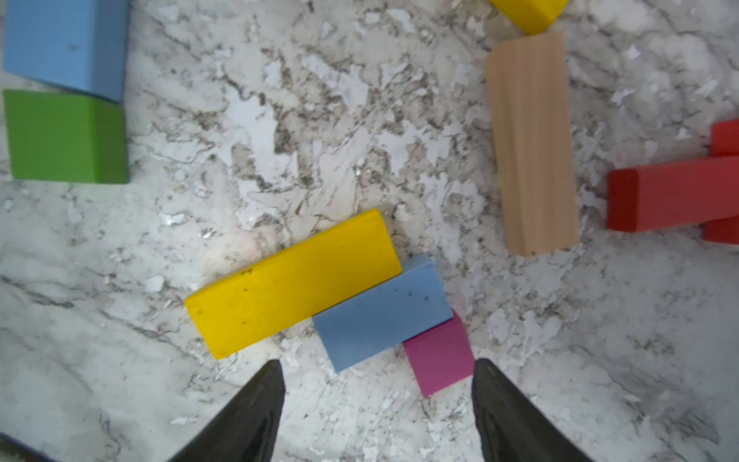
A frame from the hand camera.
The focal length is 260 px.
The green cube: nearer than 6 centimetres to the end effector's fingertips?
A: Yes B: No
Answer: B
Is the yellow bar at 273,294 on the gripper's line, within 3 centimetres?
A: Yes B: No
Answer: B
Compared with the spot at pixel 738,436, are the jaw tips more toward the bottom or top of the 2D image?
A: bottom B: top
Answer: B
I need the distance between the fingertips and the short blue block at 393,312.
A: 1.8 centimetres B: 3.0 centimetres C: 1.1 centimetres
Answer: B
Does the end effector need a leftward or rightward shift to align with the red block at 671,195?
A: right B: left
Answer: A
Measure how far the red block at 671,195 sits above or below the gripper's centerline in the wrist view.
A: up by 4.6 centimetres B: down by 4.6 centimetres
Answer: A
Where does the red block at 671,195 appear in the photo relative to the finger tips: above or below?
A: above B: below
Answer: A
